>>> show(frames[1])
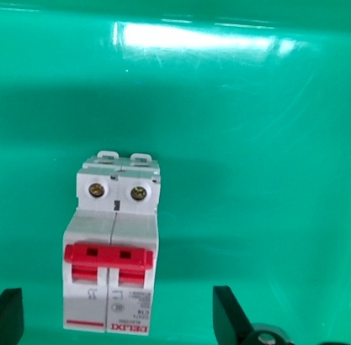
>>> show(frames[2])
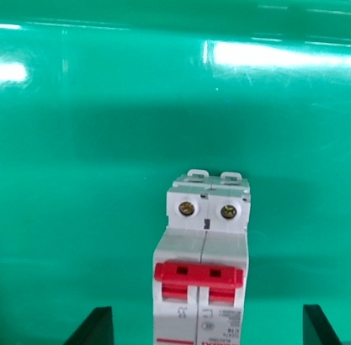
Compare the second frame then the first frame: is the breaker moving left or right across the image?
Left.
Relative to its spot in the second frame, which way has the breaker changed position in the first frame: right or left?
Left.
